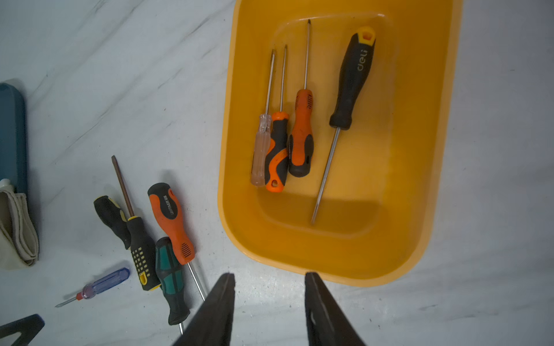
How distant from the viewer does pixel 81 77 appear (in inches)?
12.28

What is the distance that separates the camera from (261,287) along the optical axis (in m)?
0.233

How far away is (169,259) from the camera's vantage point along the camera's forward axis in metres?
0.240

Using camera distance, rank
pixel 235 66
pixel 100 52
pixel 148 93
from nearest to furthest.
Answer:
pixel 235 66, pixel 148 93, pixel 100 52

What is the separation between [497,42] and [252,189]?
0.258 metres

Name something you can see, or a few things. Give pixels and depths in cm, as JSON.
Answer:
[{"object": "storage box", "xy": [435, 149], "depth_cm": 12.9}]

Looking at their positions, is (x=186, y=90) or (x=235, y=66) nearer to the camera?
(x=235, y=66)

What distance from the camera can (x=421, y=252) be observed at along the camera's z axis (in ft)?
0.436

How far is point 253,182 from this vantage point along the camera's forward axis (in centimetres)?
21.7

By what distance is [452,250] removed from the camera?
0.182 m

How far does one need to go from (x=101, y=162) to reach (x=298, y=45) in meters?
0.327

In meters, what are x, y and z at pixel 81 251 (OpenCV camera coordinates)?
(-0.308, 0.119, 0.316)

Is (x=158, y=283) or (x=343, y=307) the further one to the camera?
(x=158, y=283)

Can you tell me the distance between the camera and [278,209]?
222 millimetres

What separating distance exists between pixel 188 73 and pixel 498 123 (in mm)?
334

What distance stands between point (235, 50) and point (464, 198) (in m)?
0.242

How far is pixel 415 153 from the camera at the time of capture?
0.499ft

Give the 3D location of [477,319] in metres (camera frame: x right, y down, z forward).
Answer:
(0.190, 0.125, 0.177)
